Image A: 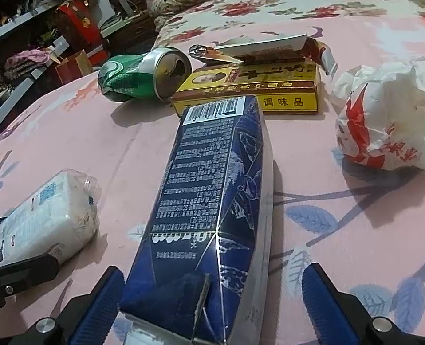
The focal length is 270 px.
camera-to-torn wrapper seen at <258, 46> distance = 197 millimeters
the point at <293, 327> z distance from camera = 103 millimeters
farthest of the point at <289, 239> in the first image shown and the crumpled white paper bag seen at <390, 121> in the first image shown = the point at <289, 239> in the first image shown
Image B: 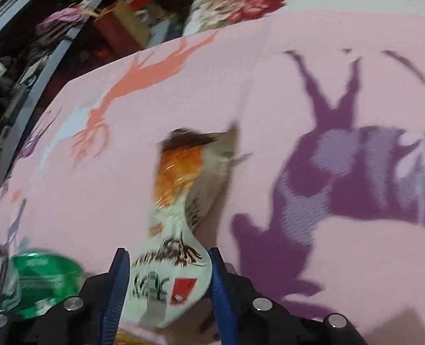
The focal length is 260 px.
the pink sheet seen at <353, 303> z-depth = 90 millimeters
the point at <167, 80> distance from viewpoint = 259 millimeters
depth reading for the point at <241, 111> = 181 millimeters
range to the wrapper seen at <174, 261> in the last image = 116 millimeters
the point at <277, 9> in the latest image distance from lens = 336 millimeters
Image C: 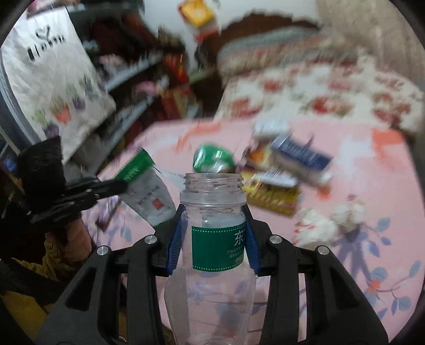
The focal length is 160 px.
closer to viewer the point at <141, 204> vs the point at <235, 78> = the point at <141, 204>
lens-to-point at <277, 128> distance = 386 millimeters
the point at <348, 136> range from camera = 316 millimeters
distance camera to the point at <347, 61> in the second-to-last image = 156 millimeters
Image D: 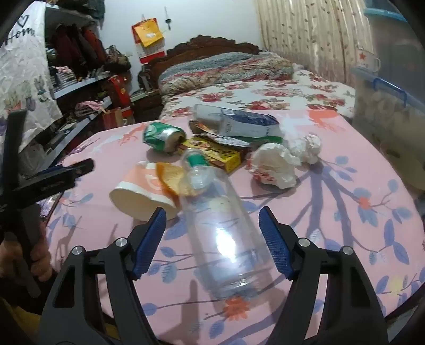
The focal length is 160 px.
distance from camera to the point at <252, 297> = 125 millimeters
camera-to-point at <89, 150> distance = 492 millimeters
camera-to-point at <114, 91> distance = 1598 millimeters
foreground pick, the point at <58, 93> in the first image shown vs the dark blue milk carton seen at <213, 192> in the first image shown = the dark blue milk carton seen at <213, 192> in the first image shown
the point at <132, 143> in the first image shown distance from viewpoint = 248 millimeters
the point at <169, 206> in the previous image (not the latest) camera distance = 199 millimeters
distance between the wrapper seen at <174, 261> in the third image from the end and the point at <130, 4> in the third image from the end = 1792 millimeters
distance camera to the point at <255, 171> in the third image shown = 320 millimeters
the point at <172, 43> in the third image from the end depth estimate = 313 millimeters
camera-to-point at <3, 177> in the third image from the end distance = 705 millimeters
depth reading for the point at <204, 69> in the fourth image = 1669 millimeters
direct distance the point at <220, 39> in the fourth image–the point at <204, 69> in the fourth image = 718 millimeters
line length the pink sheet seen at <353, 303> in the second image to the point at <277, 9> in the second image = 400 millimeters
